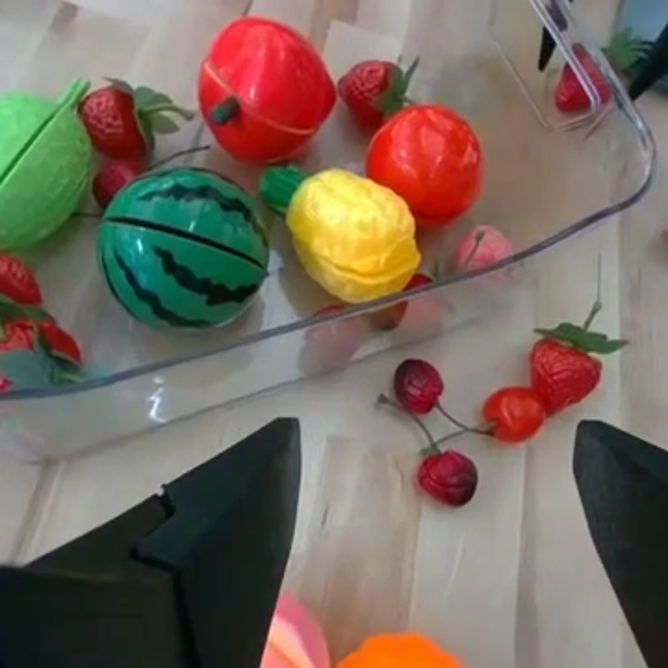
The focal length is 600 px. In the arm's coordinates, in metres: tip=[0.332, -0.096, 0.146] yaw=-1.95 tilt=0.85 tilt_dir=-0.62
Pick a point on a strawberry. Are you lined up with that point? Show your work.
Strawberry: pixel (123, 110)
Where the gripper would land if it went straight down: (320, 548)
Gap right in the picture ≈ -0.097 m
Gap up in the picture ≈ 0.166 m
Picture right, in the arm's axes = (cos(yaw), sin(yaw)) = (cos(-1.95), sin(-1.95)) = (-0.370, -0.929)
Picture up, in the arm's axes = (-sin(yaw), cos(yaw)) = (0.929, -0.370)
Move = gap right × picture right + gap up × picture up = -0.097 × (-0.370, -0.929) + 0.166 × (0.929, -0.370) = (0.190, 0.029) m
New position = tip + move = (0.332, -0.096) + (0.190, 0.029) = (0.522, -0.067) m
Distance to move = √(0.190² + 0.029²) = 0.192 m
Lined up (within 0.02 m)? 0.192 ≥ 0.02, so no
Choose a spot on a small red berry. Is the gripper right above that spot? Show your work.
Small red berry: pixel (448, 475)
Where the gripper would land if it went straight down: (320, 548)
Gap right in the picture ≈ 0.047 m
Gap up in the picture ≈ 0.026 m
Picture right, in the arm's axes = (cos(yaw), sin(yaw)) = (cos(-1.95), sin(-1.95)) = (-0.370, -0.929)
Picture up, in the arm's axes = (-sin(yaw), cos(yaw)) = (0.929, -0.370)
Move = gap right × picture right + gap up × picture up = 0.047 × (-0.370, -0.929) + 0.026 × (0.929, -0.370) = (0.007, -0.053) m
New position = tip + move = (0.332, -0.096) + (0.007, -0.053) = (0.339, -0.149) m
Distance to move = √(0.007² + (-0.053)²) = 0.053 m
Lined up (within 0.02 m)? 0.053 ≥ 0.02, so no
